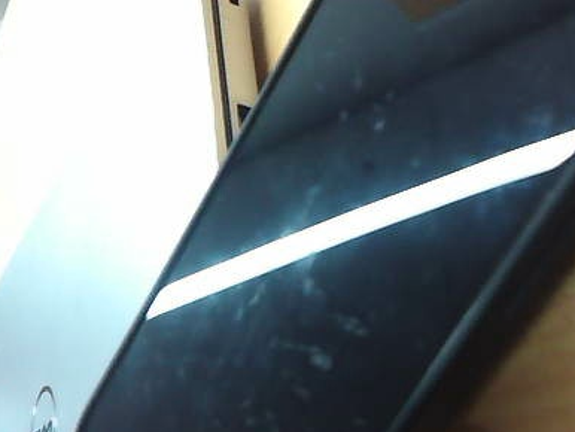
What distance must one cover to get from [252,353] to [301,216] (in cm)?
2.7

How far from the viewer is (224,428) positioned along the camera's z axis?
4.95 inches

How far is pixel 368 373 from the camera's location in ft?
0.333

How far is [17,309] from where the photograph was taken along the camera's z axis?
348 millimetres

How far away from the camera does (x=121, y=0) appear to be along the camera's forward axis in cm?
34.1

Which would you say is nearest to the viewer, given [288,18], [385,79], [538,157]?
[538,157]

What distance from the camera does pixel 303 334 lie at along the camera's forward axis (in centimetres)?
11.5

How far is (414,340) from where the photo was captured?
9.6cm

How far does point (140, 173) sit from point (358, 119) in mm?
116

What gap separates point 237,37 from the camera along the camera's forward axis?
195 millimetres

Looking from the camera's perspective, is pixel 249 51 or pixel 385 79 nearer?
pixel 385 79

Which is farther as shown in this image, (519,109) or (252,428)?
(252,428)

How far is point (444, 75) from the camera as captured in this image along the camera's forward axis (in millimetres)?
105

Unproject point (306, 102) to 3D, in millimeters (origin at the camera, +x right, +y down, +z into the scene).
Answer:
(4, -22, 130)

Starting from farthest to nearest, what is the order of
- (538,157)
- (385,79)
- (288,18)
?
(288,18), (385,79), (538,157)

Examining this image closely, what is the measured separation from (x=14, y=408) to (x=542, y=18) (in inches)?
11.93

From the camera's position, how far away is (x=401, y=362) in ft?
0.319

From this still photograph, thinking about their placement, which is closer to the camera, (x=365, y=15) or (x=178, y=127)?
(x=365, y=15)

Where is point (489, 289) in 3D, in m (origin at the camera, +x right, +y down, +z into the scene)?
(0.027, 0.010, 0.089)

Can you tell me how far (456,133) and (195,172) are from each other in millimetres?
94

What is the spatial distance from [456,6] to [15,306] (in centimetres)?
30.5

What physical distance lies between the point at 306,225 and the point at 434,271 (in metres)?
0.031

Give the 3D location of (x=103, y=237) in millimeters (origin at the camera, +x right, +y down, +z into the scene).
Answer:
(-64, 8, 241)
